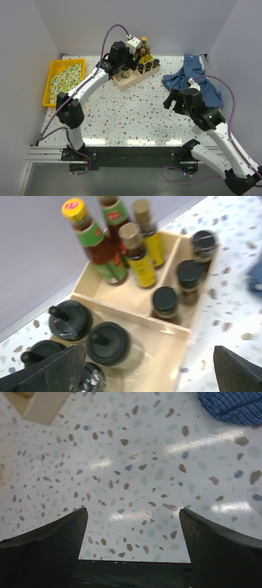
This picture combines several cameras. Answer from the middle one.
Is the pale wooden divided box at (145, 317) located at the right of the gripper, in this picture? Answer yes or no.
no
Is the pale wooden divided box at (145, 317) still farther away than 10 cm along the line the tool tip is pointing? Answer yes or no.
yes
